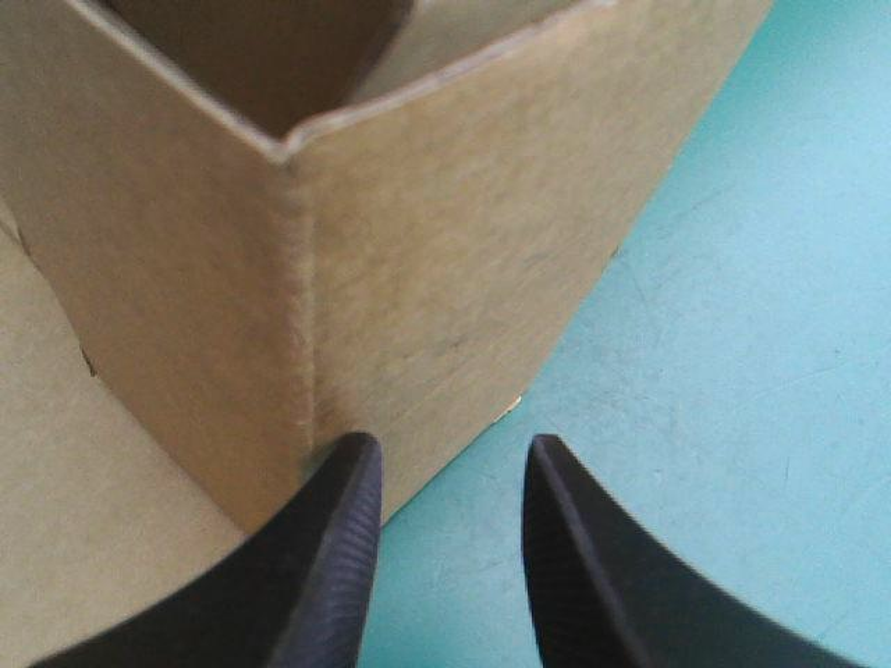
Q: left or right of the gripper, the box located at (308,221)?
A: left
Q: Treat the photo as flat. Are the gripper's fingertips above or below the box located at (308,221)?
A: below
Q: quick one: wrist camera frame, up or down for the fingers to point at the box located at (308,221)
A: up
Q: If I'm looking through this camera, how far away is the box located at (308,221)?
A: 0.070 meters
